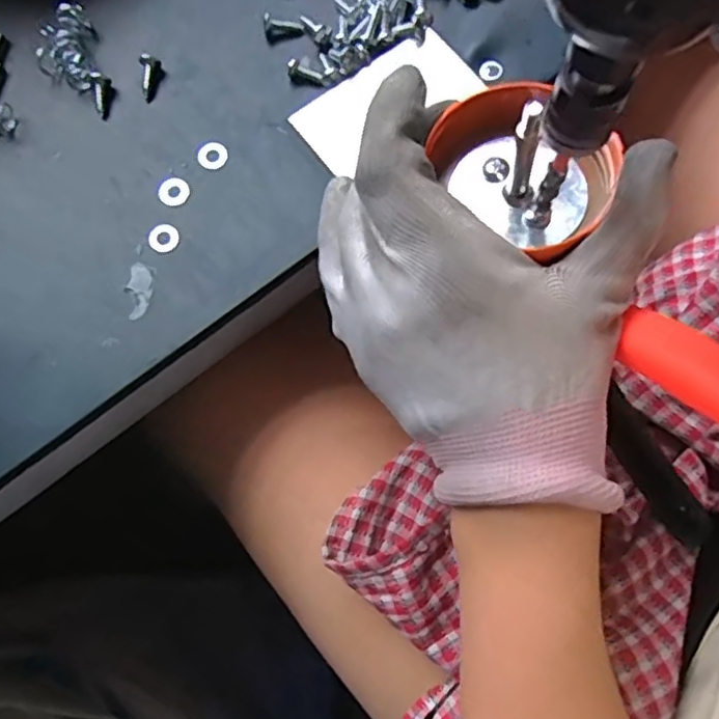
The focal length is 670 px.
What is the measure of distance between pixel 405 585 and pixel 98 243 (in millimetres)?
193

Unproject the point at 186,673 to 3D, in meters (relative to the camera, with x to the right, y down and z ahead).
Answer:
(-0.159, 0.289, 0.608)

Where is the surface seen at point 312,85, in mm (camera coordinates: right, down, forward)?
(-20, -119, 291)

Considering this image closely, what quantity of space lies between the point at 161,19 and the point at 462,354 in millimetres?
223

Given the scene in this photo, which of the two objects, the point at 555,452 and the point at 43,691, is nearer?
the point at 555,452

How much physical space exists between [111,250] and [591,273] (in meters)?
0.188

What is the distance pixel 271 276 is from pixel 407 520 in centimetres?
12.9

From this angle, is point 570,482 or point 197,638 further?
point 197,638

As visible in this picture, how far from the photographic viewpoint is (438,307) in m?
0.194

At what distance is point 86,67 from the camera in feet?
0.956

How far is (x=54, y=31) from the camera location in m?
0.293

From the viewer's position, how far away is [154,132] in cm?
28.9

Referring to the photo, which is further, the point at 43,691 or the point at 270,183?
the point at 43,691

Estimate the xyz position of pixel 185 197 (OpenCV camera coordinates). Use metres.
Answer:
(-0.073, -0.068, 0.281)

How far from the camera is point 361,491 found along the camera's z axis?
0.306 m

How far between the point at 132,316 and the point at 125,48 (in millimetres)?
130

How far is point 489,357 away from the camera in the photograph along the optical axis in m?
0.197

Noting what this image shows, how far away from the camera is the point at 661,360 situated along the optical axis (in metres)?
0.207

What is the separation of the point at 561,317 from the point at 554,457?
0.140 ft

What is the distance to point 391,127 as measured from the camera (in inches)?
7.75

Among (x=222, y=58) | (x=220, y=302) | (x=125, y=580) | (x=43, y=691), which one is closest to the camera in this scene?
(x=220, y=302)

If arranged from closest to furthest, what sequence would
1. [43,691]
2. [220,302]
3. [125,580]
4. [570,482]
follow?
1. [570,482]
2. [220,302]
3. [43,691]
4. [125,580]

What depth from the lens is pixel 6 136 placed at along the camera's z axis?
29.3 centimetres
